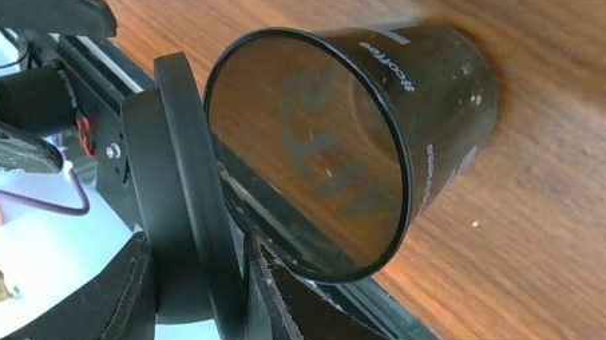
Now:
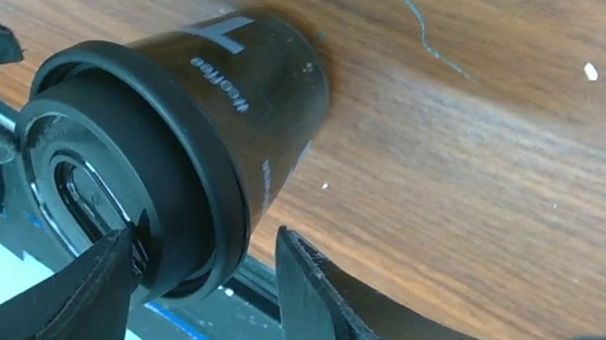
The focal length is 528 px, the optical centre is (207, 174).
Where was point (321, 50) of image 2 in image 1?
[507, 84]
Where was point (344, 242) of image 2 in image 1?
[481, 287]
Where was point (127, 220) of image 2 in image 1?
moved
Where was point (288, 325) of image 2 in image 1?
on the gripper
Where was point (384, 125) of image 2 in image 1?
[563, 174]
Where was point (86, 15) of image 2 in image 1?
[259, 11]
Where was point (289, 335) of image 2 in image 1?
on the gripper
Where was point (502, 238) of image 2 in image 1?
out of view
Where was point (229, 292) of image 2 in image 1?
hidden
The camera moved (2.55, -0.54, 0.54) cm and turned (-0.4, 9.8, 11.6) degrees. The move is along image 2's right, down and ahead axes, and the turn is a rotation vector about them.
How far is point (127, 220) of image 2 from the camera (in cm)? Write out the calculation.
Match in image 1: it moved, so can't triangulate
Depth ≈ 14.8 cm
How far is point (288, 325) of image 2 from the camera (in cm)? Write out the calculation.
Match in image 1: it moves with the camera, so can't triangulate
Depth ≈ 12.6 cm
